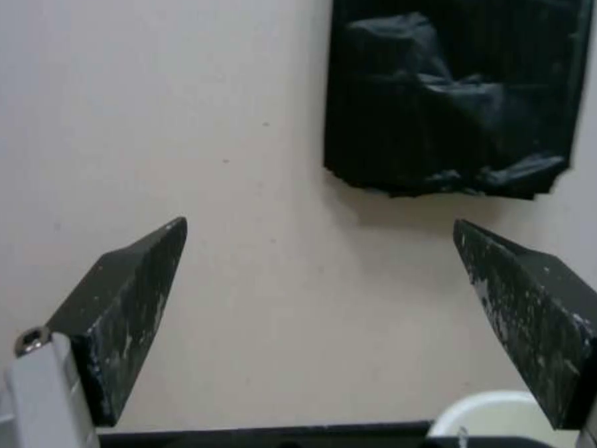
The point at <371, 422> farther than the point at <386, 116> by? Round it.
18 cm
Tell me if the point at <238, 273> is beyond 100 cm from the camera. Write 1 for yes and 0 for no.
0
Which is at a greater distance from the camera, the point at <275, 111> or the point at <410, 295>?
The point at <410, 295>
